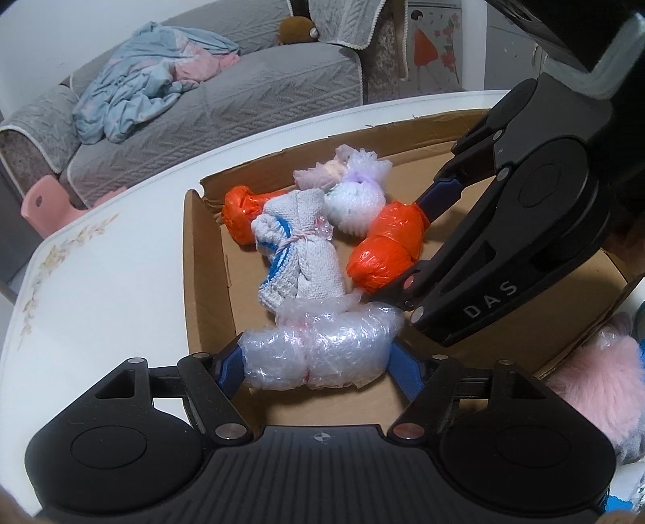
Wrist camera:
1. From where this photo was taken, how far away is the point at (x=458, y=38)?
about 972 millimeters
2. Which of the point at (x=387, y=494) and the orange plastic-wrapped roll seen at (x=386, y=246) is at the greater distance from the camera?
the orange plastic-wrapped roll seen at (x=386, y=246)
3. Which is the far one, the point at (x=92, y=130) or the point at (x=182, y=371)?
the point at (x=92, y=130)
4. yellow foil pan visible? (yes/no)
no
